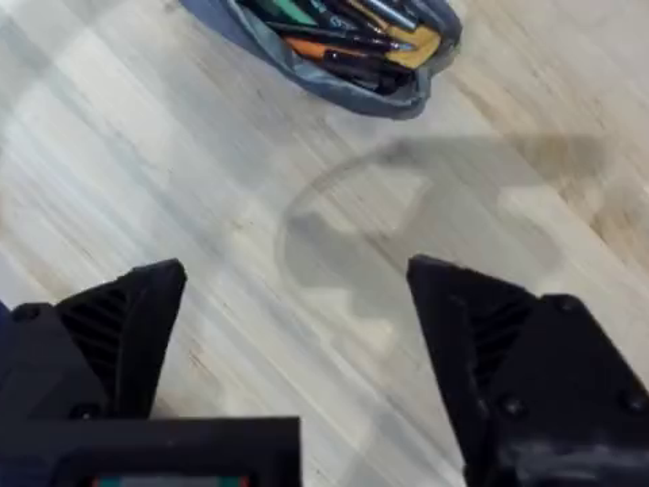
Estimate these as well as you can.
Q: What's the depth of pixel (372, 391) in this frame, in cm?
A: 45.9 cm.
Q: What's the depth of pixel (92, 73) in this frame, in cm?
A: 42.7 cm.
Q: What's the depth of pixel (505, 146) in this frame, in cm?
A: 40.2 cm.
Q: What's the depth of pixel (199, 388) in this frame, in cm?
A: 48.0 cm.
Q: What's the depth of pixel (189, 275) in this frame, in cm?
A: 45.6 cm.
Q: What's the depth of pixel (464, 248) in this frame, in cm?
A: 42.2 cm.
